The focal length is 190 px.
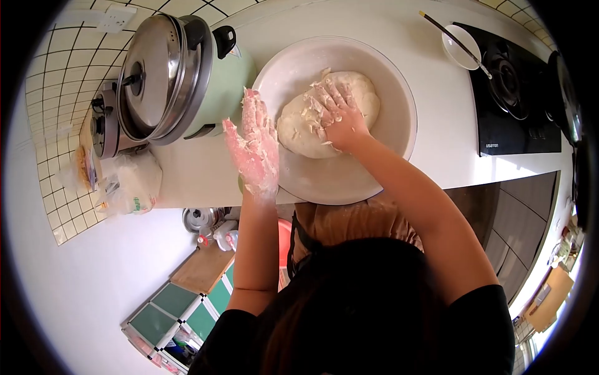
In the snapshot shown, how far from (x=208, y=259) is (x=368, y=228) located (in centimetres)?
129.2

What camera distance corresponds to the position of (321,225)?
0.387 meters

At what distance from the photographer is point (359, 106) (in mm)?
368

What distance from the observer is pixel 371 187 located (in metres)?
0.390

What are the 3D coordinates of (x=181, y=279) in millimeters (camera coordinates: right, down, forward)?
(-827, 675, 1074)

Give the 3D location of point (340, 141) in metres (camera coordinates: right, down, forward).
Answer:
(0.086, -0.087, 0.365)

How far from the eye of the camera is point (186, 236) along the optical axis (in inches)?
52.89

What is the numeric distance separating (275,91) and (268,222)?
0.300 meters

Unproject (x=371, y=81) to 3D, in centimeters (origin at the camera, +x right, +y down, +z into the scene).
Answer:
(16.7, -23.3, 36.3)

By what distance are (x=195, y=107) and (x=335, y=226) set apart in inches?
13.53

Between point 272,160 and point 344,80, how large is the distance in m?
0.238

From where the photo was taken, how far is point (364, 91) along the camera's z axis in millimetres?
357

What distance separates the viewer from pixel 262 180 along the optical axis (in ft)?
0.839

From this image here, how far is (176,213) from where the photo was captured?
1411mm

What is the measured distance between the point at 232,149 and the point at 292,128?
0.728ft

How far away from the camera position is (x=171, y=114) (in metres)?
0.278

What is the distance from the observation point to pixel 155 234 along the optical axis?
1.248 metres

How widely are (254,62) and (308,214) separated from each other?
406mm
